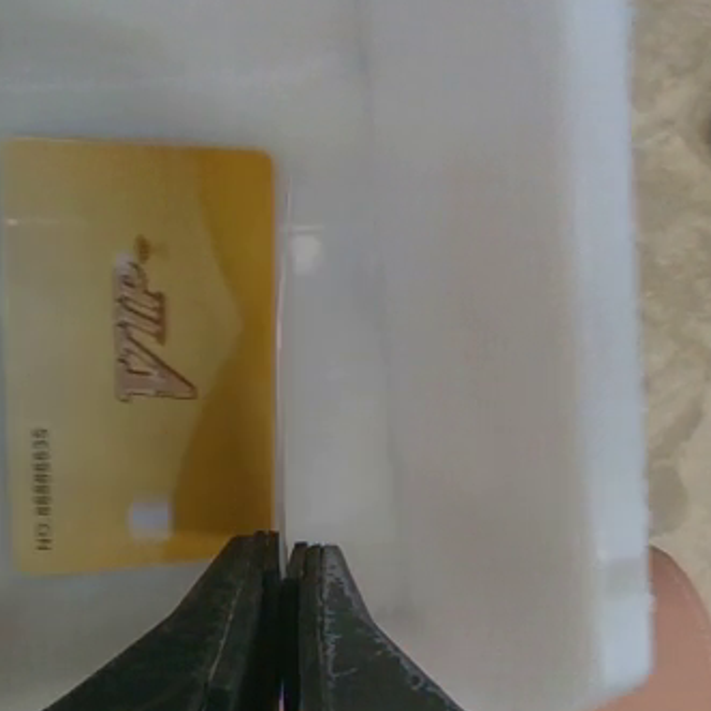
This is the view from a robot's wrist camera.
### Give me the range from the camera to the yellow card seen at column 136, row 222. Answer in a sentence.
The camera is separated from the yellow card seen at column 136, row 222 by 18.2 centimeters.

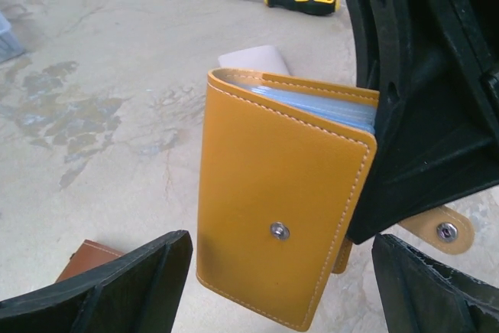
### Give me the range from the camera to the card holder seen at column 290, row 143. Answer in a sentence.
The camera is separated from the card holder seen at column 290, row 143 by 11.6 centimeters.

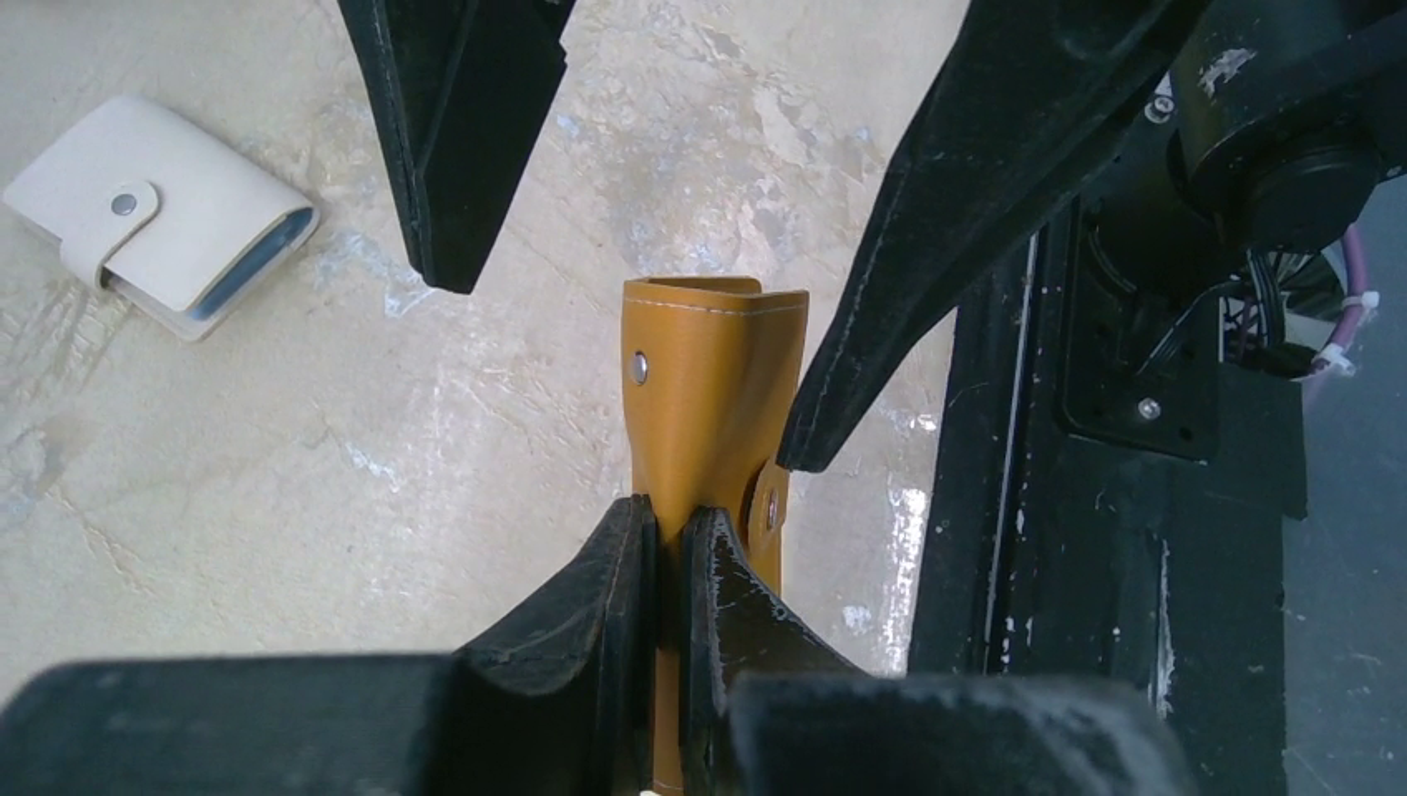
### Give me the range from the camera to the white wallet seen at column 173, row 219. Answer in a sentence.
The camera is separated from the white wallet seen at column 173, row 219 by 29.8 centimeters.

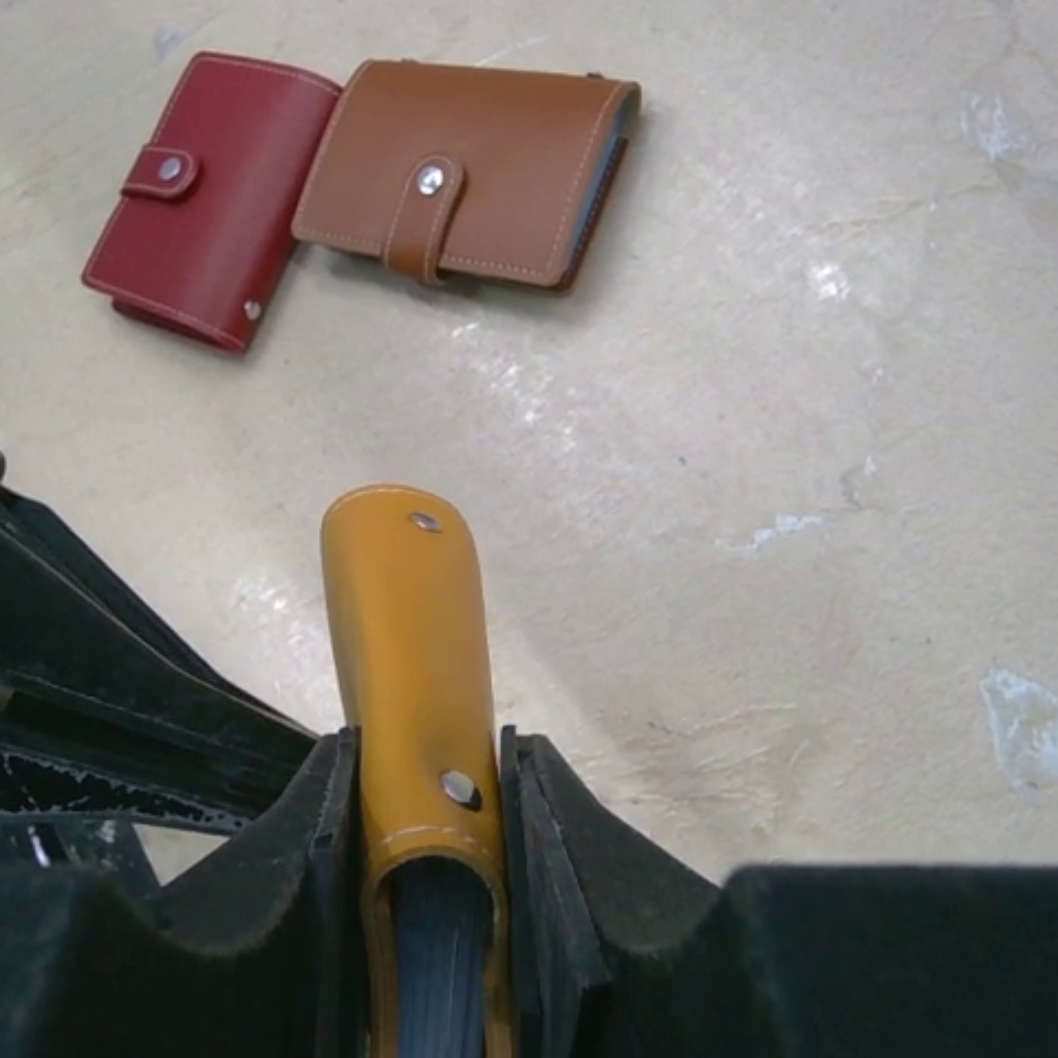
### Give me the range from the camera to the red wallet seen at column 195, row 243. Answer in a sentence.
The camera is separated from the red wallet seen at column 195, row 243 by 35.3 centimeters.

